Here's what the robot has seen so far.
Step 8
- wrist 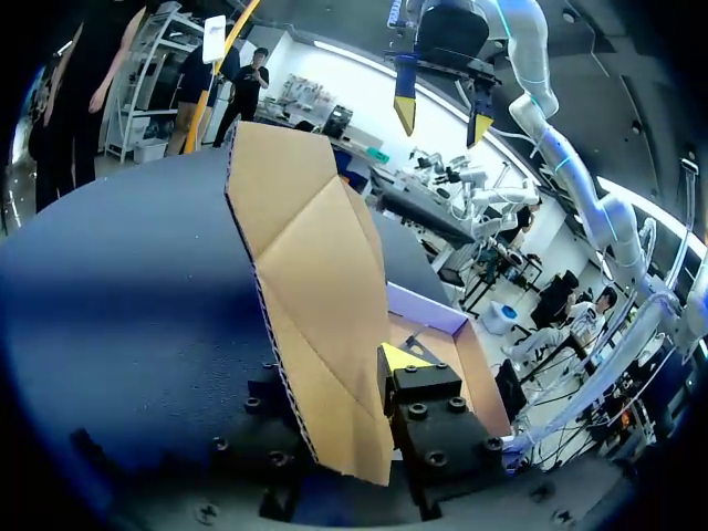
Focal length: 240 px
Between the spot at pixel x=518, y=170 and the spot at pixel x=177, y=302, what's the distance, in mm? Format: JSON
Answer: {"value_mm": 6061}
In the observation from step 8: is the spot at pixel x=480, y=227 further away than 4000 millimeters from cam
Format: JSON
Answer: {"value": false}
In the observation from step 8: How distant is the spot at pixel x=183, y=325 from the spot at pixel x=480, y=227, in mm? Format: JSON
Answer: {"value_mm": 2043}
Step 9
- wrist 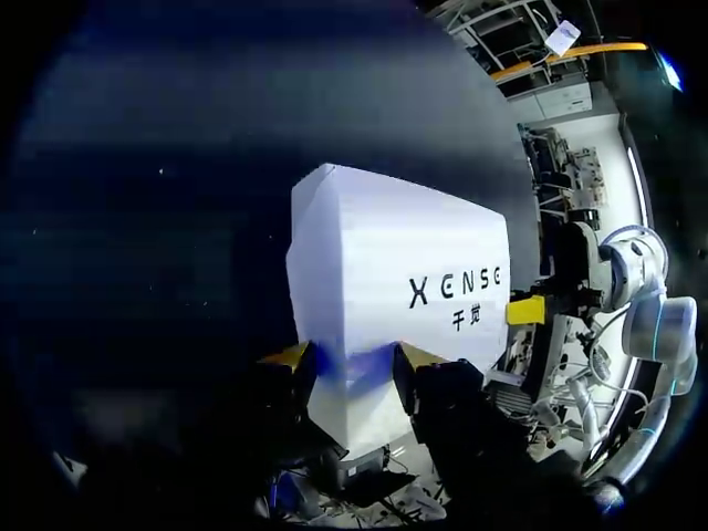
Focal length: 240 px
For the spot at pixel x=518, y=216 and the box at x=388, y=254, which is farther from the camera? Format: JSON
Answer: {"value": "spot at pixel x=518, y=216"}
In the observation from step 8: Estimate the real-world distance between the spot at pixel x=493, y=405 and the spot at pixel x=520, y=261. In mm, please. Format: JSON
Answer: {"value_mm": 2158}
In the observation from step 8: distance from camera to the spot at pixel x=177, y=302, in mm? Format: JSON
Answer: {"value_mm": 159}
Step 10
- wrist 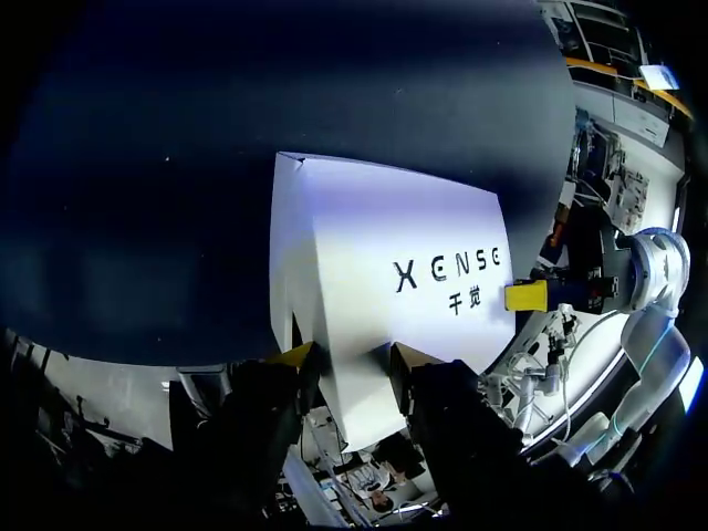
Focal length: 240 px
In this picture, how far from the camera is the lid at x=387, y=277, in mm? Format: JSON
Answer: {"value_mm": 110}
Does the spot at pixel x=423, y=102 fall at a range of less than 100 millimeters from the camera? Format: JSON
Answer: {"value": false}
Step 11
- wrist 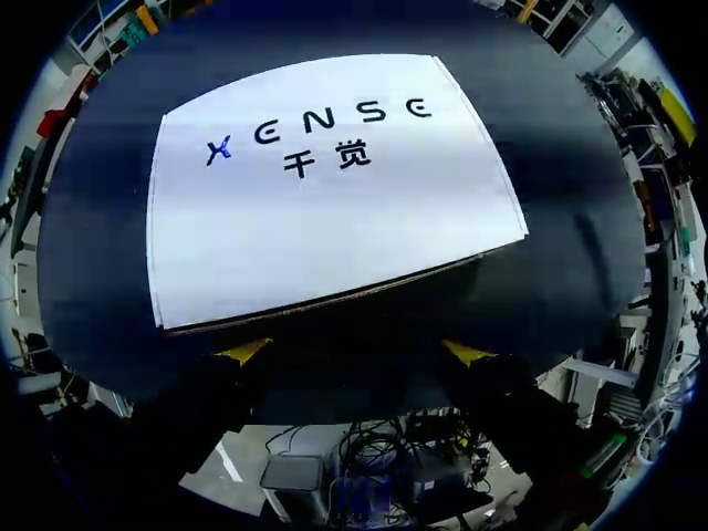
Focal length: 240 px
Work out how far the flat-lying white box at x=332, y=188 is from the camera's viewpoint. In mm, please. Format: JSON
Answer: {"value_mm": 98}
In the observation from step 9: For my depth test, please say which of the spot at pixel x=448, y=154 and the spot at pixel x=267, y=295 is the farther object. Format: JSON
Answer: {"value": "spot at pixel x=448, y=154"}
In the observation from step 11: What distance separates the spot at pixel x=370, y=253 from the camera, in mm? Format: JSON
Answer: {"value_mm": 95}
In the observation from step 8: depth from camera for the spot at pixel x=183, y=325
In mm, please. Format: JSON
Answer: {"value_mm": 147}
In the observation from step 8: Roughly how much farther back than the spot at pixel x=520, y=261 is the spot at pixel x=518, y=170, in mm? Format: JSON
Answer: {"value_mm": 2408}
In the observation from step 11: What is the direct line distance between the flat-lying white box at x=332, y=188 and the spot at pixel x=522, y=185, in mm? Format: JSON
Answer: {"value_mm": 155}
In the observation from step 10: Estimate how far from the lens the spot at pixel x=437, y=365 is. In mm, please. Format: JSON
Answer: {"value_mm": 79}
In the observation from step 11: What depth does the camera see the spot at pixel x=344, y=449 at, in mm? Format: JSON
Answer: {"value_mm": 694}
